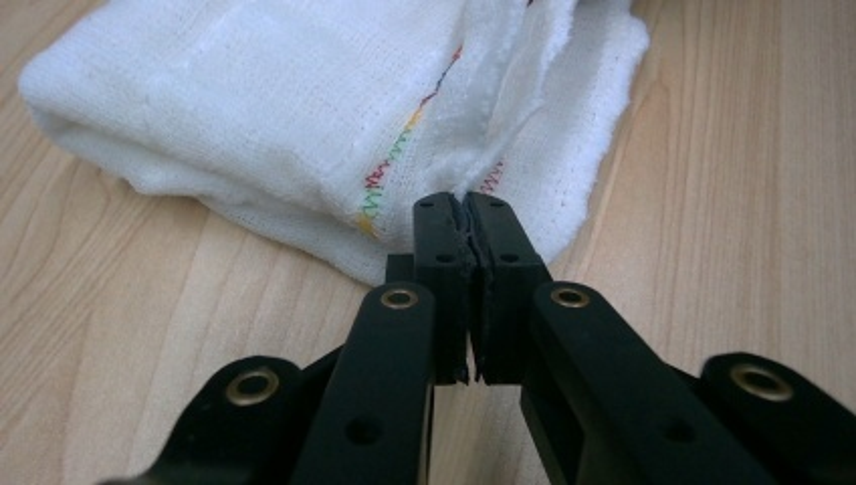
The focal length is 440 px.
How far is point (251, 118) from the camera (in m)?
0.106
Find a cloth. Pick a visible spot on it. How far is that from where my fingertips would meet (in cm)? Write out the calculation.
Where the fingertips would meet: at (447, 223), depth ≈ 10.8 cm
Cloth: at (297, 112), depth ≈ 10.3 cm
Ahead = object depth − fingertip depth = 10.3 − 10.8 = -0.5 cm
Right of the fingertips ≈ -3.6 cm
Down from the fingertips ≈ -2.6 cm
Straight-line distance = √(ahead² + right² + down²) = √((-0.5)² + (-3.6)² + (-2.6)²) = 4.5 cm
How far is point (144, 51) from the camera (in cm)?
10.2
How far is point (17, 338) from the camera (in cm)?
11.6
